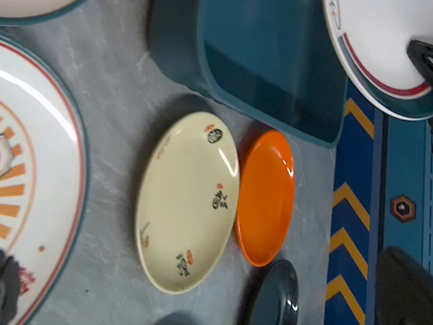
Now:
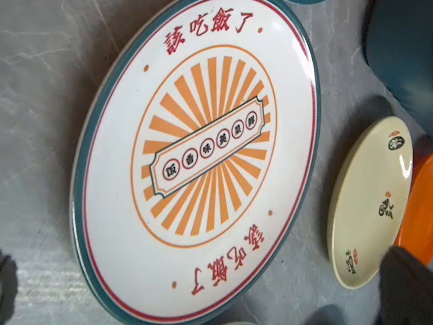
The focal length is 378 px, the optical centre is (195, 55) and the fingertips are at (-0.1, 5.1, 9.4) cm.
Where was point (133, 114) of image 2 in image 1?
out of view
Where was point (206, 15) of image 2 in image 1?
out of view
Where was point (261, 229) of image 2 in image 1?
[31, 269]
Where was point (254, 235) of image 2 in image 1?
[21, 278]
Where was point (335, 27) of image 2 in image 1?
[107, 39]
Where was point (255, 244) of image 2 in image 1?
[22, 288]
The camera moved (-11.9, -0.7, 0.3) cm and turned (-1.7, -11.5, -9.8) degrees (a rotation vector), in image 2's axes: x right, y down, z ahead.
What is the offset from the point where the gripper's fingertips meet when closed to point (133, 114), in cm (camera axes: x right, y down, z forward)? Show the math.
Same point in image 1: out of view, so can't triangulate
Depth: about 18.6 cm
Right of the camera: about -3.0 cm
Down from the camera: about 2.7 cm
From the fingertips = (right, down, depth) - fingertips = (-3.0, 2.7, 18.6) - (-0.1, 5.1, 9.4) = (-2.9, -2.4, 9.2) cm
Between the fingers? no
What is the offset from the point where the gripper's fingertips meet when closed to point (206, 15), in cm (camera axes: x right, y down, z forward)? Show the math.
Same point in image 1: out of view, so can't triangulate
Depth: about 19.9 cm
Right of the camera = (x - centre x) * depth / focal length = (206 - 195) * 19.9 / 378 = 0.6 cm
Down from the camera = (y - centre y) * depth / focal length = (15 - 55) * 19.9 / 378 = -2.1 cm
From the fingertips = (right, down, depth) - fingertips = (0.6, -2.1, 19.9) - (-0.1, 5.1, 9.4) = (0.7, -7.2, 10.5) cm
Between the fingers? no
